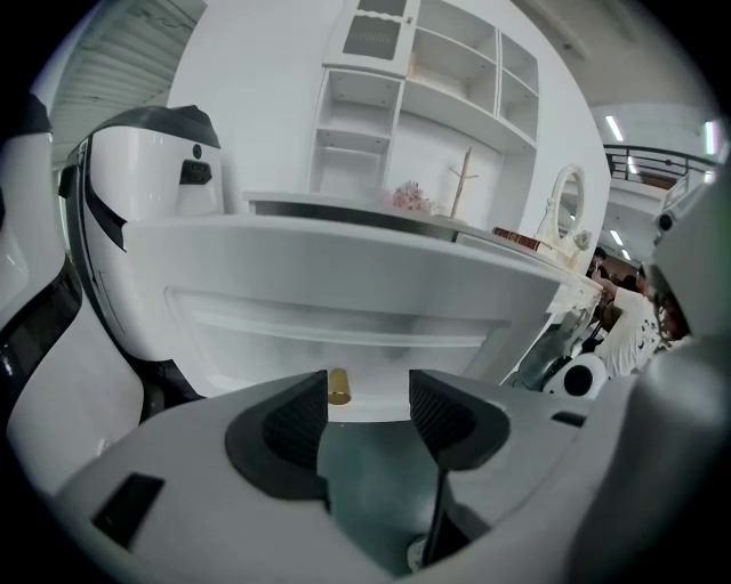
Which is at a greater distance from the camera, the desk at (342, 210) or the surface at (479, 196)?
The surface at (479, 196)
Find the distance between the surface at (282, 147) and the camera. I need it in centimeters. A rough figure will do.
63 centimeters
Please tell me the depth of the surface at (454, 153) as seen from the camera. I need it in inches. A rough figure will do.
28 inches
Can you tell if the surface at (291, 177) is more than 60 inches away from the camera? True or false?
False
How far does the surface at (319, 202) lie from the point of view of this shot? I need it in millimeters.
260 millimeters
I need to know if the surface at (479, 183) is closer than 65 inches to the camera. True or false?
True
